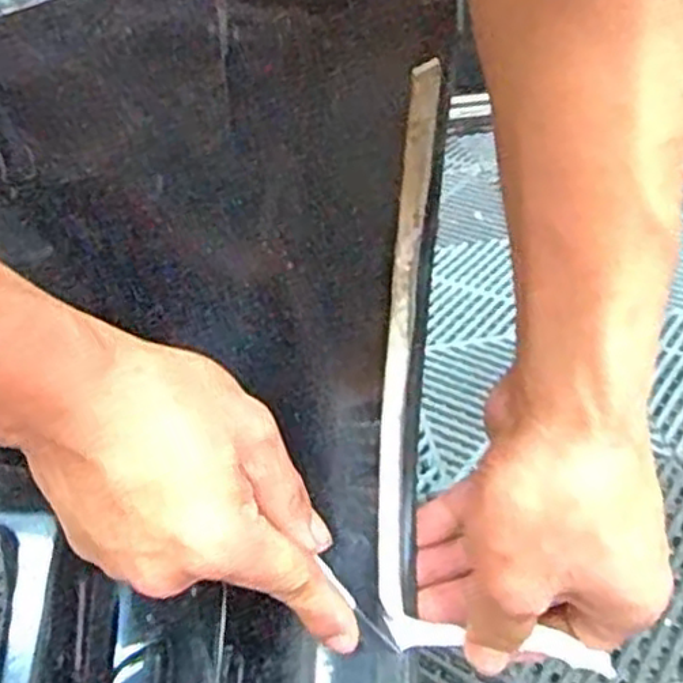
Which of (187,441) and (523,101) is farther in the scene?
(187,441)

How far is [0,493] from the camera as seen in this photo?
401 millimetres

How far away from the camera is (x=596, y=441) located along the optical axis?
0.877ft

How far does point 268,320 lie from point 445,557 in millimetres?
124

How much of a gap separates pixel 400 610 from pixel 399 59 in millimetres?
219

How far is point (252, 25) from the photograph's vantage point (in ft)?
1.01

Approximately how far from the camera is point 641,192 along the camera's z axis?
0.24 m

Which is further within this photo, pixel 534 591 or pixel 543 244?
pixel 534 591

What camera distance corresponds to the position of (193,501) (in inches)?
11.77

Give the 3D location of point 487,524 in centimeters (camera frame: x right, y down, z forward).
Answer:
(4.8, 6.0, 28.7)

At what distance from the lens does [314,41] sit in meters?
0.31

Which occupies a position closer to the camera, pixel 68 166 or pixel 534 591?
pixel 534 591

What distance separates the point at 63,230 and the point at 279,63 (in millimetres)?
110

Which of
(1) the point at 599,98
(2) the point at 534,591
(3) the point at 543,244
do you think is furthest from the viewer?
(2) the point at 534,591

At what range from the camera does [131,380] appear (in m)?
0.30

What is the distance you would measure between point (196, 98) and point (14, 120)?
0.228 ft

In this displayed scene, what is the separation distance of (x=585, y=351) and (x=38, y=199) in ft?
0.71

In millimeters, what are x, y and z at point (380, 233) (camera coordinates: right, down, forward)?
(16, -43, 345)

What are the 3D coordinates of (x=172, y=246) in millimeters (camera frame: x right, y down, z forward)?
(-69, -39, 351)

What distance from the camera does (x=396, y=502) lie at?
367mm

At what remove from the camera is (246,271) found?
35.5cm

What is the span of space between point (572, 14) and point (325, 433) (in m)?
0.21

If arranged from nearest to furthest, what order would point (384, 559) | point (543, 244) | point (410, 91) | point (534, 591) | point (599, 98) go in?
point (599, 98)
point (543, 244)
point (534, 591)
point (410, 91)
point (384, 559)
